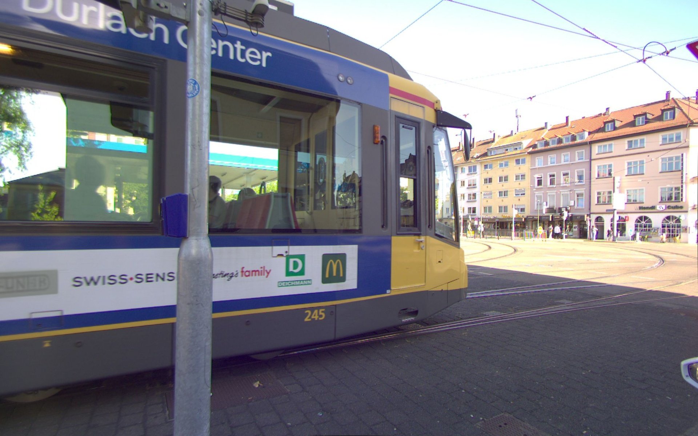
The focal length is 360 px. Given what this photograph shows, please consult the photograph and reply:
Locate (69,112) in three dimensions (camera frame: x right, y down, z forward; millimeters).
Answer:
(-1896, -696, 2402)

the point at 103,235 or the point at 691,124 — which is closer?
the point at 103,235

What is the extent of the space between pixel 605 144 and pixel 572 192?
8141 millimetres

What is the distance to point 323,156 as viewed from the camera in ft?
10.9

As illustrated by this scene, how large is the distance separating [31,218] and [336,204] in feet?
7.63

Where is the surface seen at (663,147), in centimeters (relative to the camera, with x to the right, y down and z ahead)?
(4091, -928, 4700)

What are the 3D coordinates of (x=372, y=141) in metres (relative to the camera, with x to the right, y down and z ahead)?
(0.22, -0.80, 3.76)

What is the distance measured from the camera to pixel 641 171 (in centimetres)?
4903

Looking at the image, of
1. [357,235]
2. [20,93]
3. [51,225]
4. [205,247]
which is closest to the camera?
[51,225]

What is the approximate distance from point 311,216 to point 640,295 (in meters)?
6.93

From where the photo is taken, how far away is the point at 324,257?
3.37 metres

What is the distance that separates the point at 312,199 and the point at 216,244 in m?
1.04

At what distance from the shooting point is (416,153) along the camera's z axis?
4558mm

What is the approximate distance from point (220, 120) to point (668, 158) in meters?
60.3

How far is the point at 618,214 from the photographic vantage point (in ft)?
169

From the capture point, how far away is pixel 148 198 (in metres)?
1.64

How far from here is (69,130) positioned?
2360mm

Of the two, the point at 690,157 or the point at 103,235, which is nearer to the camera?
the point at 103,235

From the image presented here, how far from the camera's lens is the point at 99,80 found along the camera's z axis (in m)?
2.49

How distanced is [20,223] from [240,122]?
3.21 m

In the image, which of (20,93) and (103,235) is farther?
(20,93)

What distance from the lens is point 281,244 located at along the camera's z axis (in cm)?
312

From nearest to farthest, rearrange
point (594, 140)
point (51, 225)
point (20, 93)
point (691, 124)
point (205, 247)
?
point (51, 225), point (205, 247), point (20, 93), point (691, 124), point (594, 140)
